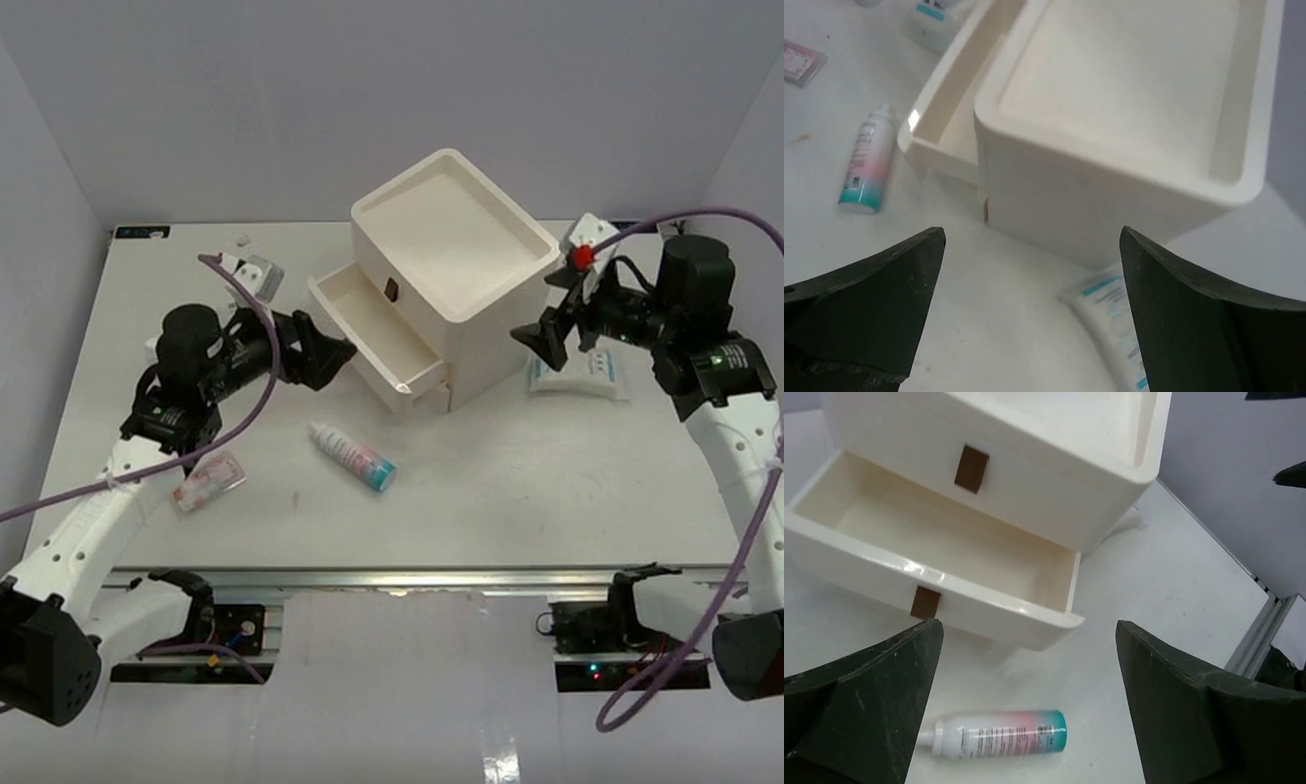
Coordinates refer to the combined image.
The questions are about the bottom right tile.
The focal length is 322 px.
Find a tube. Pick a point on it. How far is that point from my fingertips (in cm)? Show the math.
Where the fingertips would meet: pixel (1027, 627), depth ≈ 14.9 cm
Tube: pixel (994, 735), depth ≈ 31.8 cm
Ahead = object depth - fingertip depth = 31.8 - 14.9 = 16.9 cm
Right of the fingertips ≈ -3.9 cm
Down from the fingertips ≈ 12.7 cm
Total distance = √(ahead² + right² + down²) = √(16.9² + (-3.9)² + 12.7²) = 21.5 cm
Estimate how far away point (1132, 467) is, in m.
0.244
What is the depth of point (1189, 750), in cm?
7.6
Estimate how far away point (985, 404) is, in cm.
21.8
